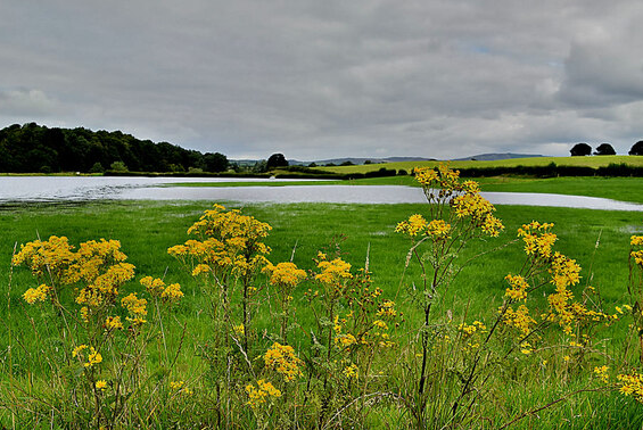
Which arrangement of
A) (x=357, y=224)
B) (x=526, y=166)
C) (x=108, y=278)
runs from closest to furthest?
(x=108, y=278)
(x=357, y=224)
(x=526, y=166)

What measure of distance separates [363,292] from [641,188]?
54806mm

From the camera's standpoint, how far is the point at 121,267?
2.94m

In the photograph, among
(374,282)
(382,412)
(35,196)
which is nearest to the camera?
(382,412)

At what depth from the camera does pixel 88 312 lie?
10.1ft

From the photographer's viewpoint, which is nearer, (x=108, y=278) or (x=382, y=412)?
(x=108, y=278)

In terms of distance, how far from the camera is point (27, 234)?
1598 cm

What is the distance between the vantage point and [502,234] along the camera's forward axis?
703 inches

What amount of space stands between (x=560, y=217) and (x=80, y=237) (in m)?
25.1

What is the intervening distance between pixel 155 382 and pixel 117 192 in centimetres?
4618

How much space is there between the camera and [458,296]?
8819 millimetres

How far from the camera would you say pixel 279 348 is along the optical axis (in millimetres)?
2541

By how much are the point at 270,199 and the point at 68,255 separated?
35.4m

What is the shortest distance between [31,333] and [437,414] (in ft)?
21.3

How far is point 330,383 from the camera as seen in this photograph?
3189 mm

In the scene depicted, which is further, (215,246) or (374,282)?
(374,282)

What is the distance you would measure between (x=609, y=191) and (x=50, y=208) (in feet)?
168

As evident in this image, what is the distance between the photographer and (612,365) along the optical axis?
458 cm

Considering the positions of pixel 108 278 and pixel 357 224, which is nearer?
pixel 108 278

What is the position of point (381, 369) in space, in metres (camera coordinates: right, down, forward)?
(0.64, 1.63, 4.14)

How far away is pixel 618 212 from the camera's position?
83.9 feet

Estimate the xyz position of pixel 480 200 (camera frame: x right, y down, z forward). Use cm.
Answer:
(115, -10, 284)

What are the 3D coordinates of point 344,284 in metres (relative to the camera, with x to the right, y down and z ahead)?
(0.21, 0.64, 3.60)
